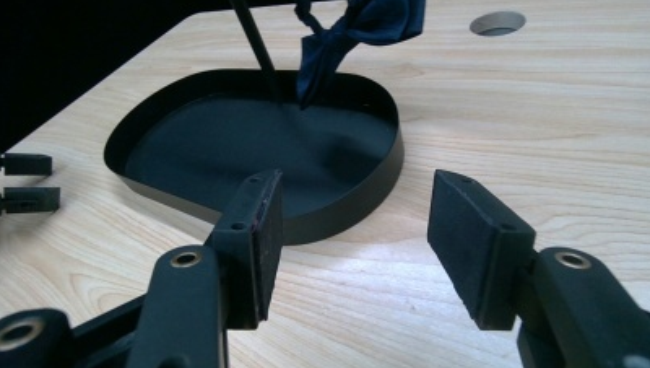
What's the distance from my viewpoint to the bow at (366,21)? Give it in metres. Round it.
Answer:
Approx. 0.20 metres.
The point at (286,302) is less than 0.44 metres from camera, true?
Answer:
Yep.
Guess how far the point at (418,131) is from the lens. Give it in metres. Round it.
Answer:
Approx. 0.27 metres.
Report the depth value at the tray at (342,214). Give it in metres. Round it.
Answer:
Approx. 0.21 metres.
